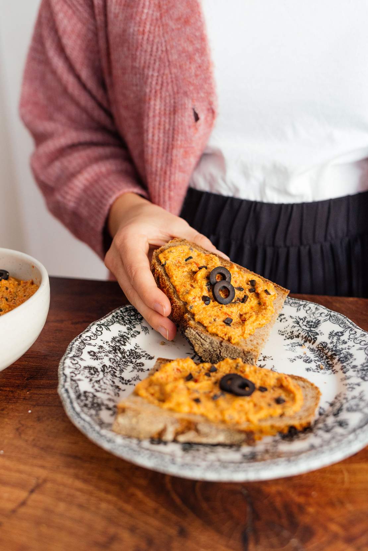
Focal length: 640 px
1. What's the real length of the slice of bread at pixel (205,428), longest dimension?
130mm
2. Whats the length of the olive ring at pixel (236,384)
25mm
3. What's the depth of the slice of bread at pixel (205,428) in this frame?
410mm
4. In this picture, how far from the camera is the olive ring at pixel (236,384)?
433mm
